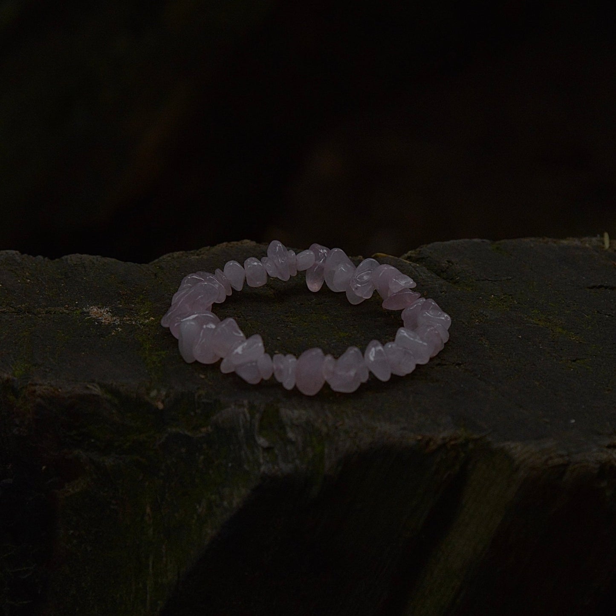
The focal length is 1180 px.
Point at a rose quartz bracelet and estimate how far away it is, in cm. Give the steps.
Position in the image: (313, 361)
Endpoints: (163, 316), (449, 324)
Size in pixels = √((449 − 163)² + (324 − 316)²) = 286 px
Physical size ≈ 7.4 cm
Depth = focal length × physical size / size in pixels = 1180 × 7.4 / 286 = 30.5 cm
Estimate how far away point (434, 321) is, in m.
0.312
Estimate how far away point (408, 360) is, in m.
0.297
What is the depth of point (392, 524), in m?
0.285
